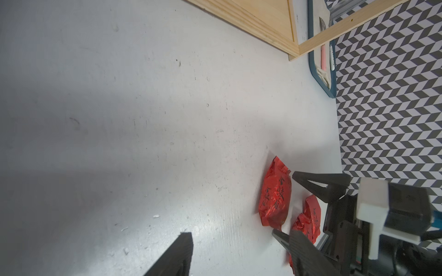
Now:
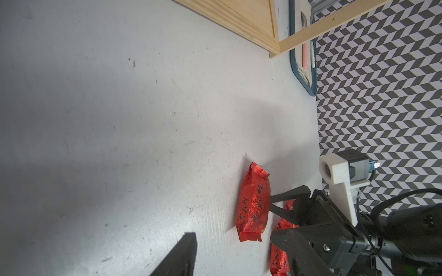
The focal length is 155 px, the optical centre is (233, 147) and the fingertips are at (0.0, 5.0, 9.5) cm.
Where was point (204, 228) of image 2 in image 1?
[229, 208]
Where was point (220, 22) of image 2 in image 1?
[246, 28]
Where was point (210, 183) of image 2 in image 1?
[236, 168]
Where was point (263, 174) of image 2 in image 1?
[284, 170]
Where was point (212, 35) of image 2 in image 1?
[239, 40]
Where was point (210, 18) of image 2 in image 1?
[237, 26]
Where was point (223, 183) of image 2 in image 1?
[247, 171]
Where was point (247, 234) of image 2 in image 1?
[268, 220]
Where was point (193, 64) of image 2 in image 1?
[223, 64]
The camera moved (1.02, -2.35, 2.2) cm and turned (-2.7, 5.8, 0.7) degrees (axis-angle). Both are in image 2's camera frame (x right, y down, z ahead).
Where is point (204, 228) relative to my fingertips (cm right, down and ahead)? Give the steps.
In image 1: (229, 208)
Lens distortion: small
Corrected for the turn = (229, 208) rotated by (2.7, -5.8, -0.7) degrees = (214, 200)
Parallax in y = 200 - 228 = -28 px
Pixels from centre = 200 - 147 = 53 px
Depth = (focal length × move down - pixels from centre × move ahead) / parallax = (155 × (-2.35) - 53 × 2.2) / (-28) = (-364.25 - 116.6) / (-28) = -480.85 / (-28) = 17.2 cm
Right of the camera ≈ -3.4 cm
Down from the camera ≈ 8.4 cm
From the fingertips = (right, down, depth) - fingertips = (-3.4, 8.4, 17.2) - (0.0, 5.0, 9.5) = (-3.4, 3.4, 7.7) cm
If I closed now, would that point be between the fingertips? no
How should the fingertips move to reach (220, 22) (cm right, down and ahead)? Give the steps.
In image 1: (246, 28)
Lens distortion: small
Corrected for the turn = (246, 28) rotated by (2.7, -5.8, -0.7) degrees = (229, 16)
Parallax in x = 229 - 220 = 9 px, too small to triangulate
Depth ≈ 18.6 cm
Right of the camera ≈ -1.6 cm
Down from the camera ≈ -14.2 cm
From the fingertips = (right, down, depth) - fingertips = (-1.6, -14.2, 18.6) - (0.0, 5.0, 9.5) = (-1.6, -19.2, 9.1) cm
If I closed now, would that point be between the fingertips? no
